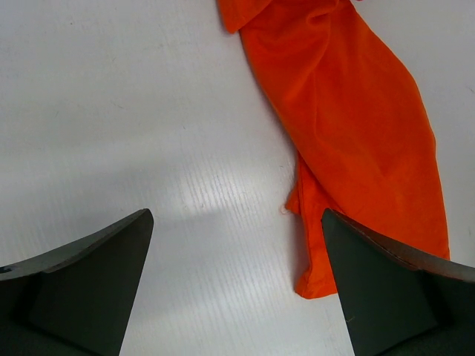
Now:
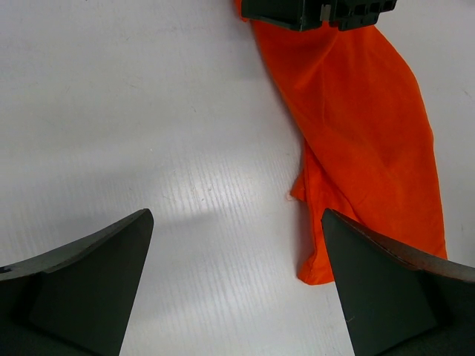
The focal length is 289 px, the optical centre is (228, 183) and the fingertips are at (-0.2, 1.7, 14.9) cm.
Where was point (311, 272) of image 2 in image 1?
[308, 287]
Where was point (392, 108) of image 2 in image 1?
[390, 114]
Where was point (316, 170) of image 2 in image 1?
[310, 182]
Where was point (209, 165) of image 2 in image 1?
[205, 172]
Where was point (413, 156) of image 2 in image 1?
[414, 163]
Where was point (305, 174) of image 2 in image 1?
[299, 186]
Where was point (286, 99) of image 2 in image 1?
[277, 110]
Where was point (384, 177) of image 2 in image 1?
[382, 186]
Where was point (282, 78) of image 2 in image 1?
[272, 90]
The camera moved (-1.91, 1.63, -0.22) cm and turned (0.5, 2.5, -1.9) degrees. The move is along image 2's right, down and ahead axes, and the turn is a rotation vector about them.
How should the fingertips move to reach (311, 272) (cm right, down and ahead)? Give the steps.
In image 1: (308, 287)
Lens distortion: small
With the camera's turn undone = (308, 287) rotated by (-0.5, -2.5, 1.9) degrees = (291, 291)
Parallax in x = 291 − 311 = -20 px
Pixels from centre = 291 − 228 = 63 px
Depth = (focal length × move right − pixels from centre × move ahead) ÷ parallax = (289 × (-1.91) − 63 × (-0.22)) ÷ (-20) = (-551.99 − (-13.86)) ÷ (-20) = -538.13 ÷ (-20) = 26.9 cm
Right of the camera ≈ 7.9 cm
Down from the camera ≈ 8.4 cm
Offset = (right, down, depth) − fingertips = (7.9, 8.4, 26.9) − (-0.2, 1.7, 14.9) = (8.1, 6.7, 12.0) cm
Between the fingers? no
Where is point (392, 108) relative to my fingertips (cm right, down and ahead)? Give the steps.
In image 1: (390, 114)
Lens distortion: too large to triangulate
Depth by eye ≈ 29.8 cm
Right of the camera ≈ 17.5 cm
Down from the camera ≈ -7.9 cm
Offset = (right, down, depth) − fingertips = (17.5, -7.9, 29.8) − (-0.2, 1.7, 14.9) = (17.7, -9.6, 14.9) cm
Between the fingers? no
